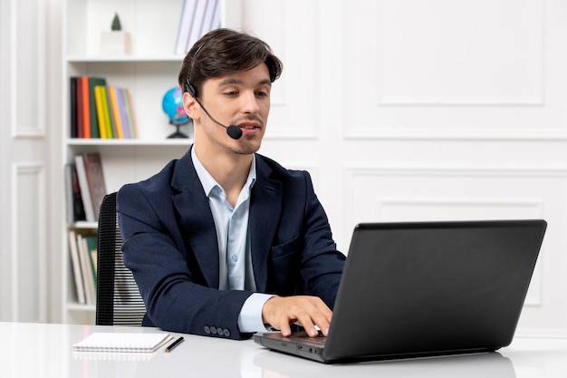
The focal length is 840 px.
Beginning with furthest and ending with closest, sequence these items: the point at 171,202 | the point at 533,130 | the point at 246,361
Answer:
the point at 533,130
the point at 171,202
the point at 246,361

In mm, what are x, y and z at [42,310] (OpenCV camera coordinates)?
(-1081, 543, 3760)

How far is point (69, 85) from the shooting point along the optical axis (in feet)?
12.1

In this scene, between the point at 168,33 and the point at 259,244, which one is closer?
the point at 259,244

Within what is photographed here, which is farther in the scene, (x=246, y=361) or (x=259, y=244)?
(x=259, y=244)

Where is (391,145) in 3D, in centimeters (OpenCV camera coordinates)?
(47, -19, 365)

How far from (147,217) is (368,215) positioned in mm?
2049

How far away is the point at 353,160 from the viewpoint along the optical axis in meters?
3.67

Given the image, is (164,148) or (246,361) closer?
(246,361)

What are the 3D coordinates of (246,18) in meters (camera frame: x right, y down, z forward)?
(-0.16, -0.75, 3.71)

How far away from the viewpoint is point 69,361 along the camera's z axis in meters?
1.30

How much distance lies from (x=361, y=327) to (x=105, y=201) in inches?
34.1

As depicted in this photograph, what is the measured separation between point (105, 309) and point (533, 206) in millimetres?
2281

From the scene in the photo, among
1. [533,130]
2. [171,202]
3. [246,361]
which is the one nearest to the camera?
[246,361]

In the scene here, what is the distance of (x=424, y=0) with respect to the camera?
11.8 ft

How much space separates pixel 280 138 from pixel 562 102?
1.21m

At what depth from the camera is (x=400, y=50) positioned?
3627 mm

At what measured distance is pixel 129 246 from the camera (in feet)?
5.59

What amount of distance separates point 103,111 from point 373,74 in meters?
1.20

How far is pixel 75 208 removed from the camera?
373cm

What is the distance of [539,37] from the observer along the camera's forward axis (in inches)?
140

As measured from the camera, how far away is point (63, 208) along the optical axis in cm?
379

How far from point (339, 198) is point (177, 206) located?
196cm
